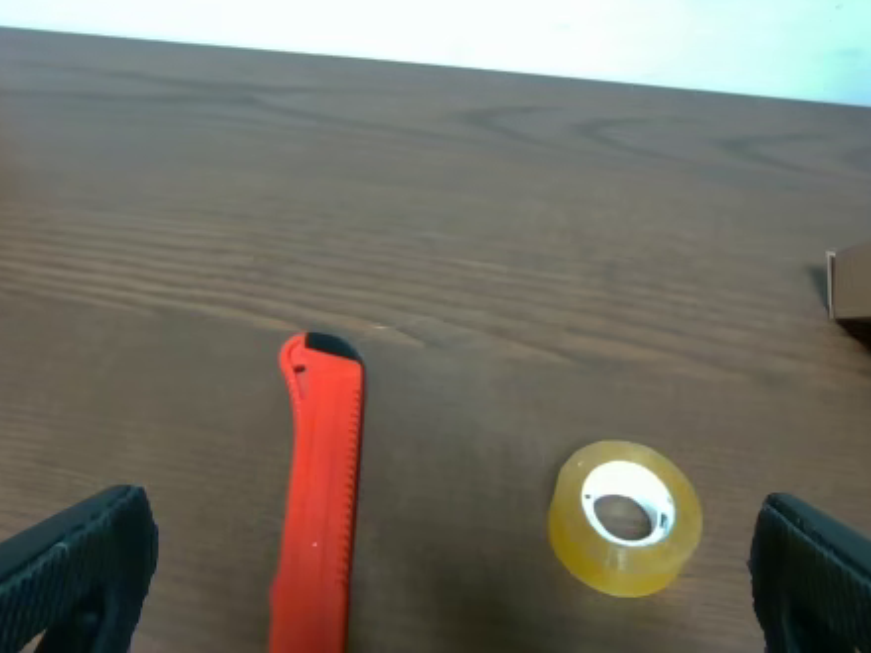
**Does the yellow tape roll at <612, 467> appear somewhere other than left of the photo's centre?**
Yes.

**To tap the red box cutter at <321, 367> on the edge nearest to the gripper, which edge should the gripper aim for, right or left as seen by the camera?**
Right.

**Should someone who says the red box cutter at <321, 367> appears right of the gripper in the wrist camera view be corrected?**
Yes.

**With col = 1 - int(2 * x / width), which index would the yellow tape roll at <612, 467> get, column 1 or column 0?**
Column 0.

